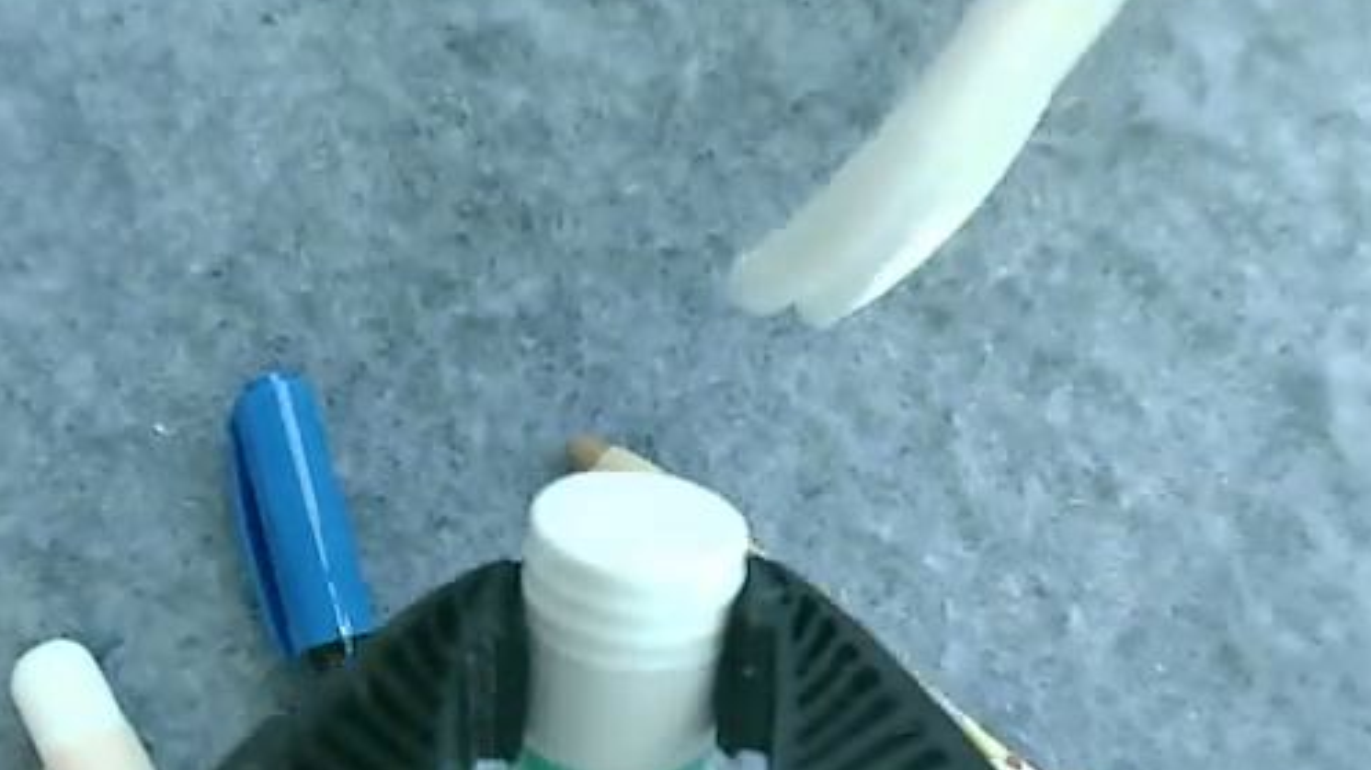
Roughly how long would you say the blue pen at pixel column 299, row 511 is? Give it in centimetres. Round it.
4
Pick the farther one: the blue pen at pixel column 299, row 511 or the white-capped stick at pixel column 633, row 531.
blue pen
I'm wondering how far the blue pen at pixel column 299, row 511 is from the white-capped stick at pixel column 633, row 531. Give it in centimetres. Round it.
8
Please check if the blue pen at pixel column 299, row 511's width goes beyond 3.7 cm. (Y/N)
N
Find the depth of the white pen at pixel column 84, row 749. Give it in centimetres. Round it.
17
